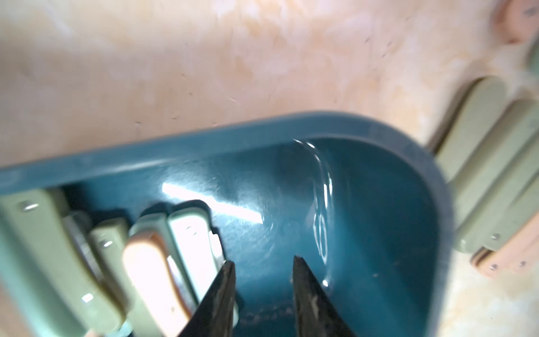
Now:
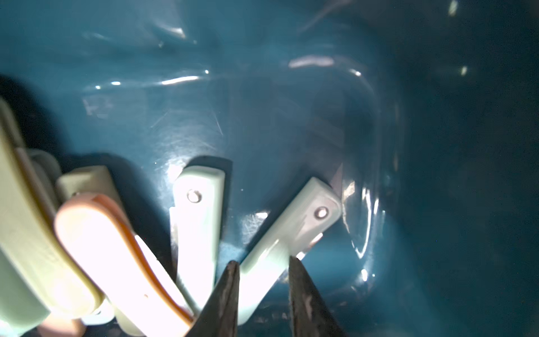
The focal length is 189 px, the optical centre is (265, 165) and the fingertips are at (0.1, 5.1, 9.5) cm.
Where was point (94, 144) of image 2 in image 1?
[115, 201]
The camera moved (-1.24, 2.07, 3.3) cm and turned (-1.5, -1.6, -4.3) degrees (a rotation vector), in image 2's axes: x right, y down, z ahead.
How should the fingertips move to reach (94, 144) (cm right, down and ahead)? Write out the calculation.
Match in image 1: (115, 201)
Lens distortion: small, but non-square pixels can throw off triangulation
Depth ≈ 8.5 cm
Right of the camera = (x - centre x) · depth / focal length = (94 - 265) · 8.5 / 189 = -7.7 cm
Down from the camera = (y - centre y) · depth / focal length = (144 - 165) · 8.5 / 189 = -0.9 cm
From the fingertips = (right, down, depth) - fingertips = (-7.7, -0.9, 8.5) - (0.1, 5.1, 9.5) = (-7.8, -6.0, -1.0) cm
Between the fingers? no
